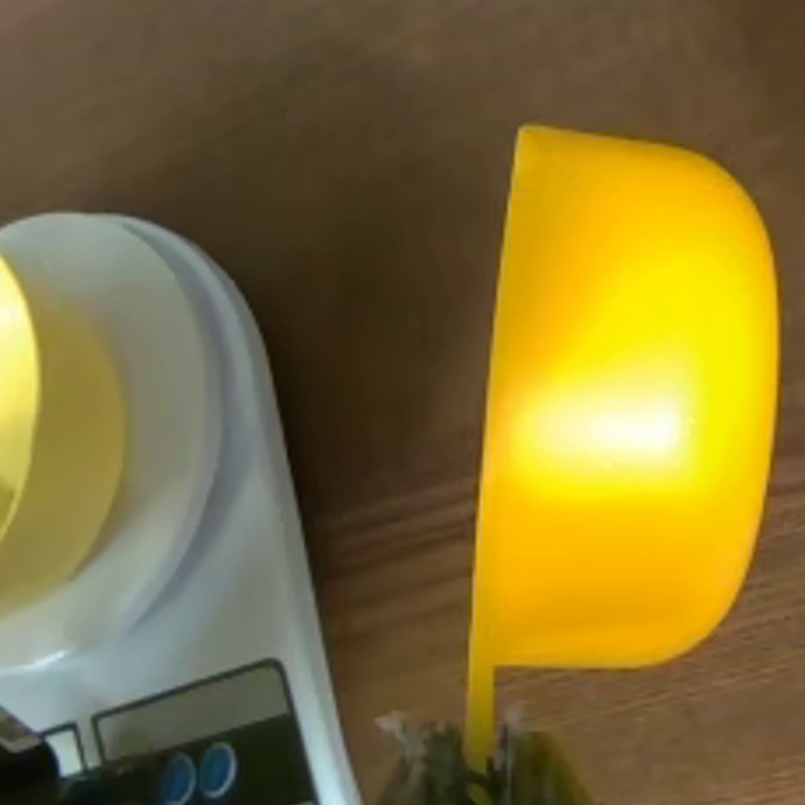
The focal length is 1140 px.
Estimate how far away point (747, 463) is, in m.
0.097
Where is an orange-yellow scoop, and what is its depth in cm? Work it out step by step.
Position in the image: (631, 369)
Edge pixels: (610, 666), (652, 143)
Size in the image = √((652 - 610)² + (666 - 143)²) = 525 px
Real size ≈ 4.7 cm
Distance = focal length · real size / size in the image = 1140 · 4.7 / 525 = 10.2 cm
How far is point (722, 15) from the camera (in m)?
0.321
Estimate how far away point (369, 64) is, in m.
0.369
